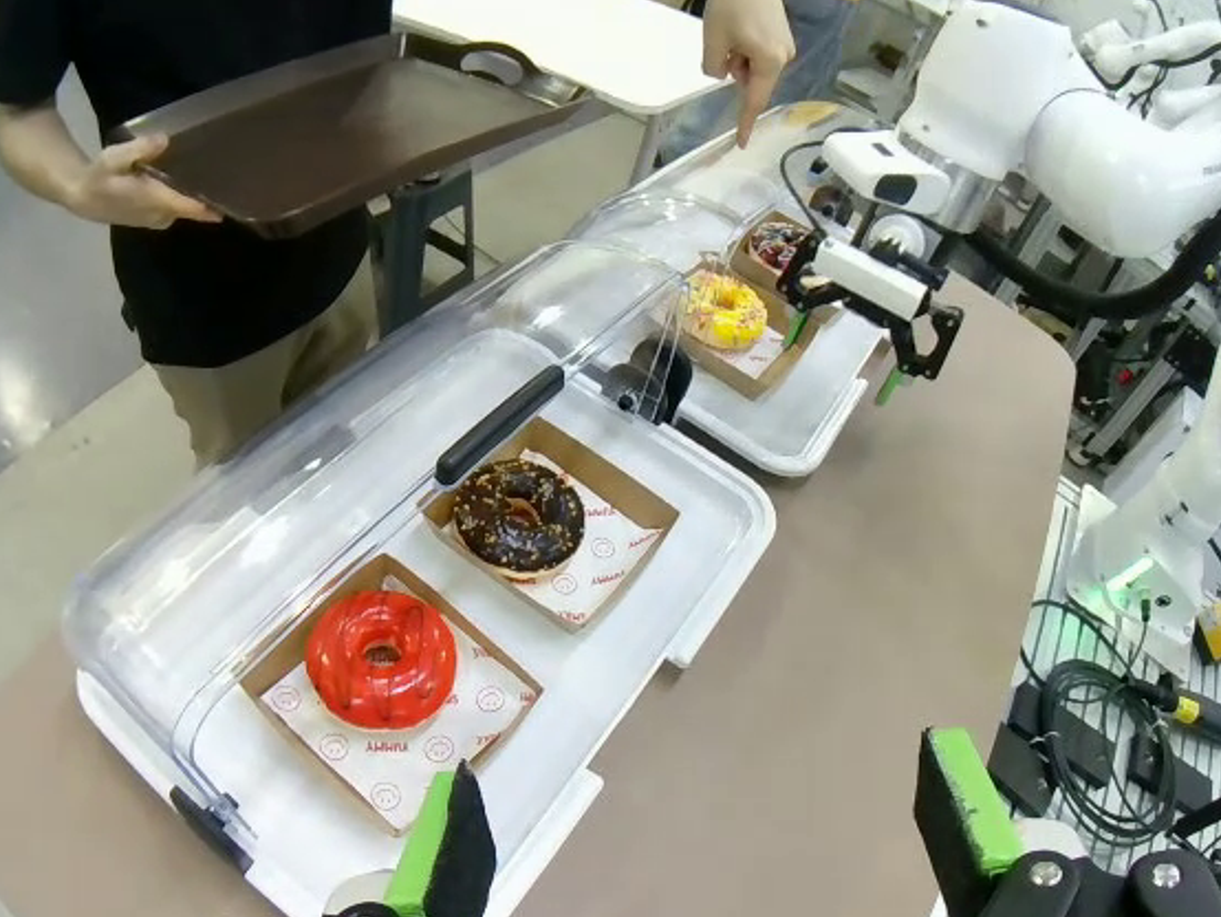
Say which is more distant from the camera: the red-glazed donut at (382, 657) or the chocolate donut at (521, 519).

The farther one is the chocolate donut.

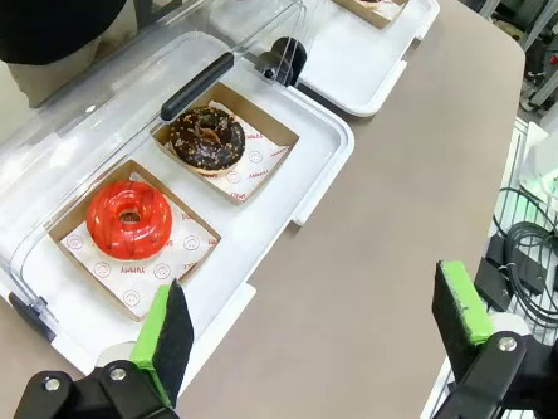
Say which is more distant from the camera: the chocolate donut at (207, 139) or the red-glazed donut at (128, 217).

The farther one is the chocolate donut.

